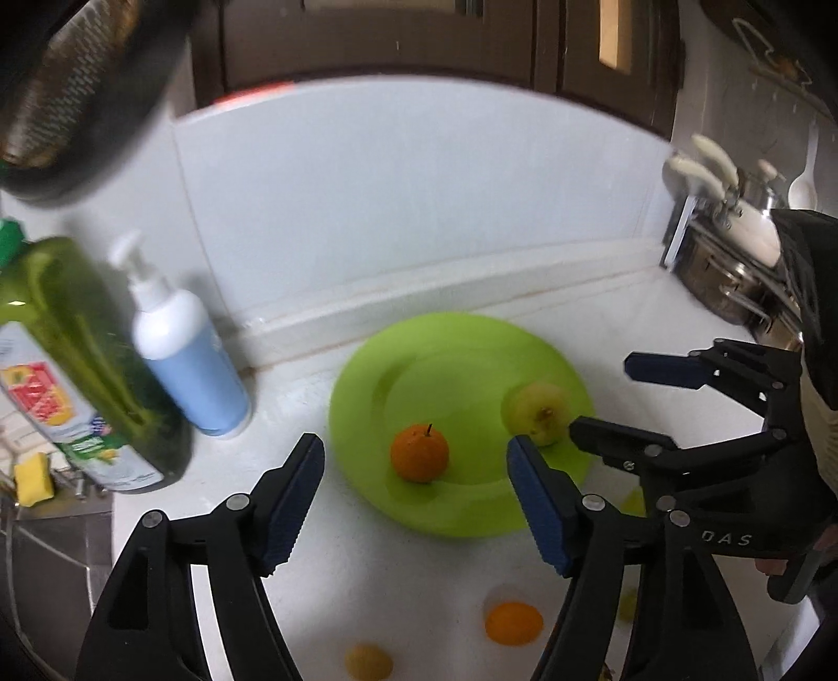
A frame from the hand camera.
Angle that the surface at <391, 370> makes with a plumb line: 63 degrees
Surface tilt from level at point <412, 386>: 3 degrees
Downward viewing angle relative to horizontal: 43 degrees
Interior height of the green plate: 1.6 cm
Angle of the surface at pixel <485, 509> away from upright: 72 degrees
